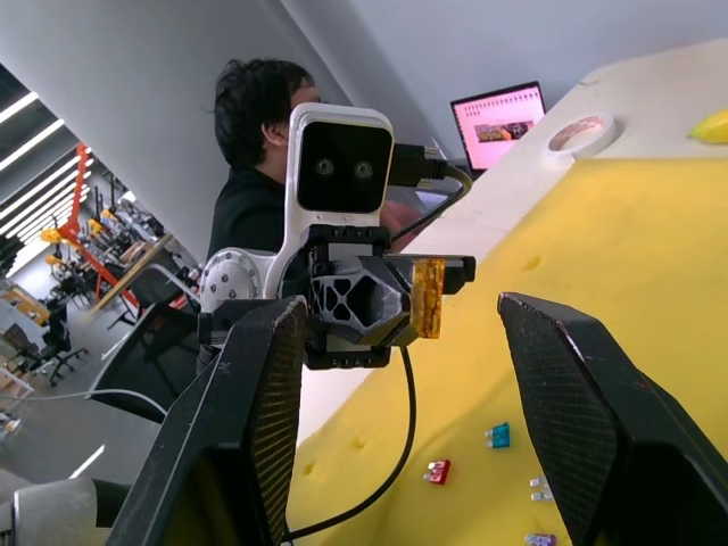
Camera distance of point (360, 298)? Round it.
roughly 16 cm
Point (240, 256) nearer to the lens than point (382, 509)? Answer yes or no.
yes
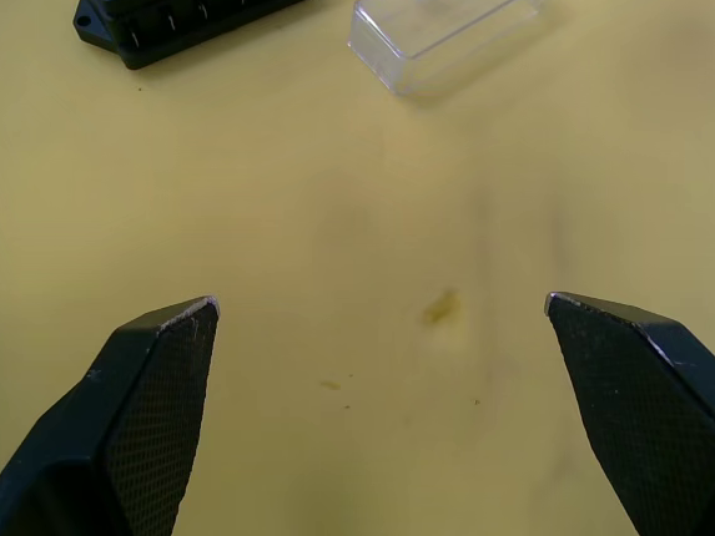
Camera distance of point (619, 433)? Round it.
roughly 8 cm
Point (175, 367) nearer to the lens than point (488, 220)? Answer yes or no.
yes
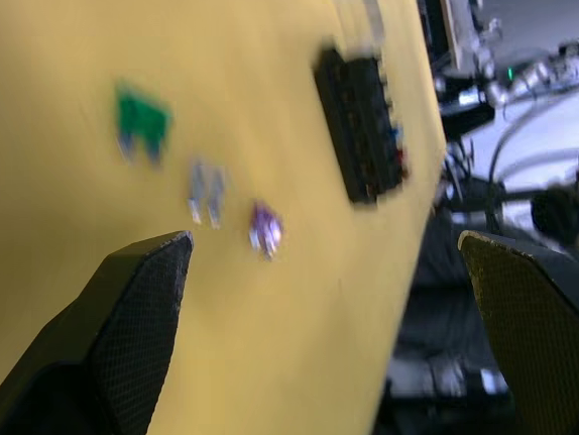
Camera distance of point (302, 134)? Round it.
roughly 22 cm
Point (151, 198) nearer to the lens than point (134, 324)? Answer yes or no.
no
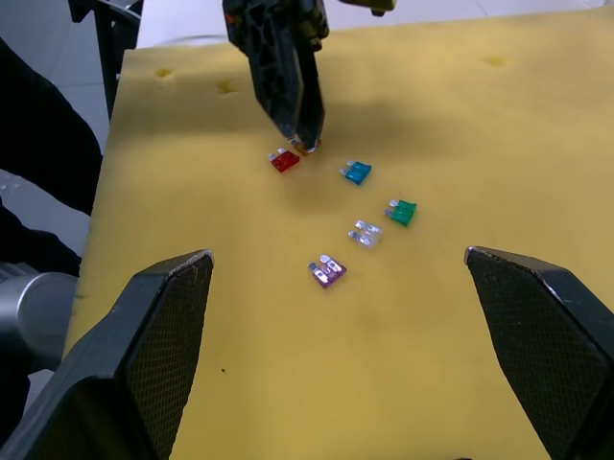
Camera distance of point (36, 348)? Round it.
roughly 34 cm
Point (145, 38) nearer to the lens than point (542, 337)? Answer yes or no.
no
